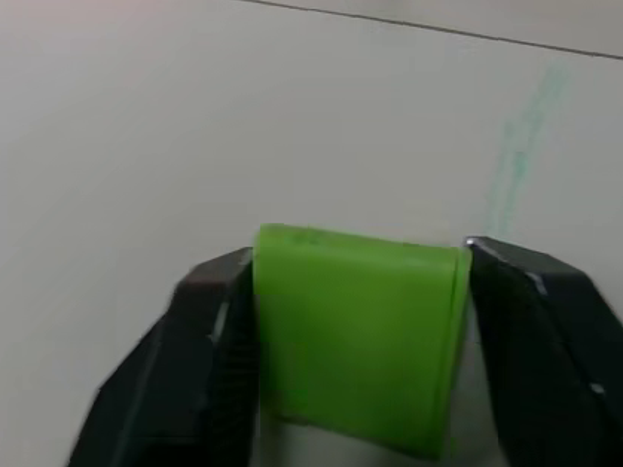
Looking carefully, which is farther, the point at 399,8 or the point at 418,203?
the point at 399,8

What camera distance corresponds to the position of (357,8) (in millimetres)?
166

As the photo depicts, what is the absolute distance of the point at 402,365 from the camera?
84 millimetres

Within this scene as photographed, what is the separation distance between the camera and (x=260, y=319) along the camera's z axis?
0.284ft

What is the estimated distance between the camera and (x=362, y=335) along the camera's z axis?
3.30 inches

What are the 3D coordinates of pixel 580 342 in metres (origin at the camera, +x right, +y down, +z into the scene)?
(0.029, 0.012, 0.064)

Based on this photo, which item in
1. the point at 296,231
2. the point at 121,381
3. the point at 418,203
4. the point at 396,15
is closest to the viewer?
the point at 121,381

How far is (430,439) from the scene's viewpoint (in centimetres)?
8.6

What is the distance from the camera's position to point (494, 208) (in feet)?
0.384

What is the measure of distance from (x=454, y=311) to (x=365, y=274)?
13 millimetres

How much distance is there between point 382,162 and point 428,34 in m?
0.050

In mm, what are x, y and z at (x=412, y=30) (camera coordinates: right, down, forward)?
(28, -55, 157)

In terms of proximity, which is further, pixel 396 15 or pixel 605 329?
pixel 396 15

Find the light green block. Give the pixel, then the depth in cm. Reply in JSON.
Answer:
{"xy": [354, 341], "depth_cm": 8.4}

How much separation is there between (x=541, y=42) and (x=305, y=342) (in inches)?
4.25

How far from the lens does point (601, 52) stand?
14.3 cm

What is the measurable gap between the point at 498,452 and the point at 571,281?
34mm

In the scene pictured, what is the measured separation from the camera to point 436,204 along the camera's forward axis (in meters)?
0.118
